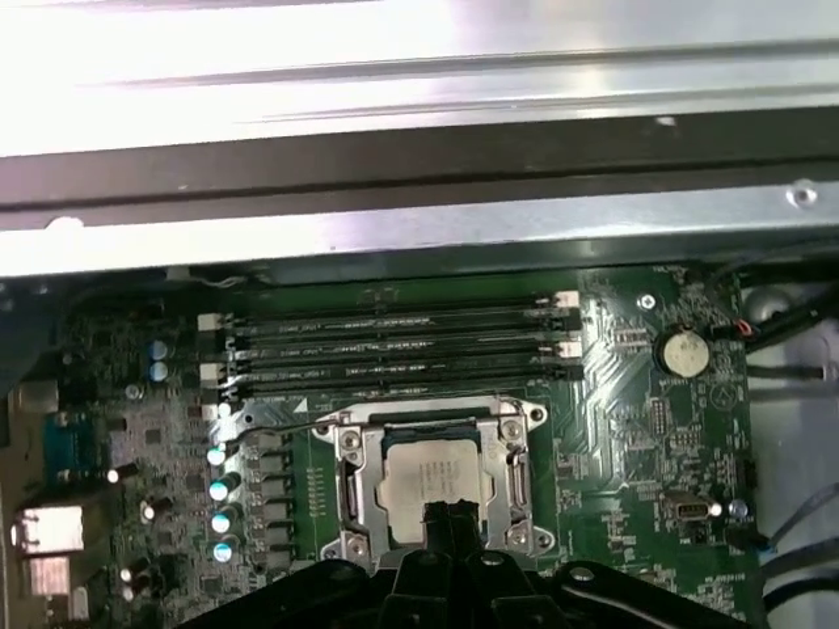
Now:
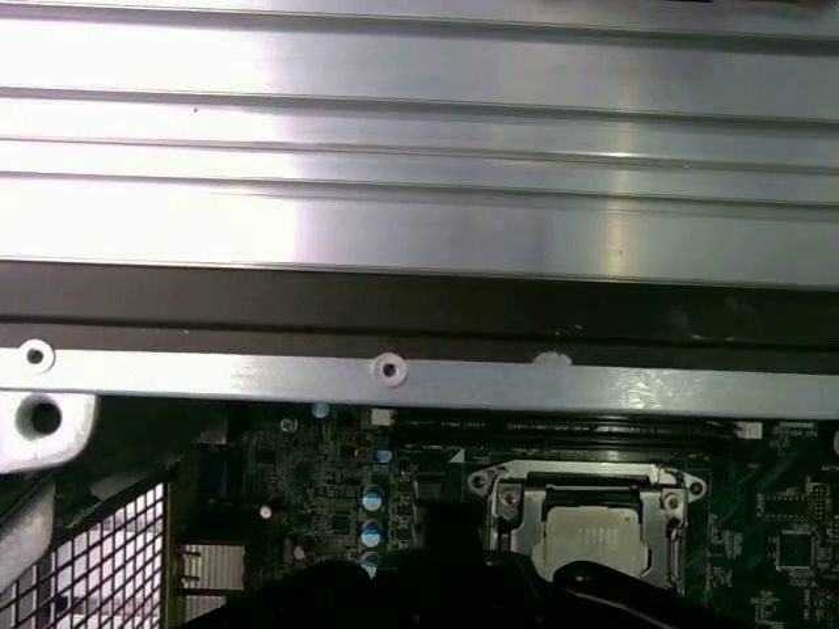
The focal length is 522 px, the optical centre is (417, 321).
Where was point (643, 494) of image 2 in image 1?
[480, 424]
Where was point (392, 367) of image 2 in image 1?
out of view
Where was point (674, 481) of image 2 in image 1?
[513, 410]
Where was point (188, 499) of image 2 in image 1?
[32, 471]
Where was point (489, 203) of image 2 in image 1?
hidden
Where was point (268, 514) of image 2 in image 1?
[115, 477]
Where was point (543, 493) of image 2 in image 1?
[381, 432]
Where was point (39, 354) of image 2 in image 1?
out of view
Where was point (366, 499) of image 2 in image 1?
[210, 454]
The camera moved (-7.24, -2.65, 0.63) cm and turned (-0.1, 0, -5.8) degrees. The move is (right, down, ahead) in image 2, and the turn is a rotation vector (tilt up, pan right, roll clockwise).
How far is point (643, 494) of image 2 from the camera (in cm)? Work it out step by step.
Match in image 1: (480, 424)
Lens distortion: small
Without the rotation = (480, 424) rotated by (0.1, 0, 5.8) degrees = (469, 429)
Shift in x = 469 - 643 = -174 px
Pixels from centre = 469 - 417 = 52 px
Depth = (focal length · move right - pixels from centre · move ahead) / shift = (522 · (-7.24) - 52 · 0.63) / (-174) = (-3779.28 - 32.76) / (-174) = -3812.04 / (-174) = 21.9 cm
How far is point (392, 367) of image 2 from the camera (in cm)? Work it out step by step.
Match in image 1: out of view, so can't triangulate
Depth by eye ≈ 7.4 cm
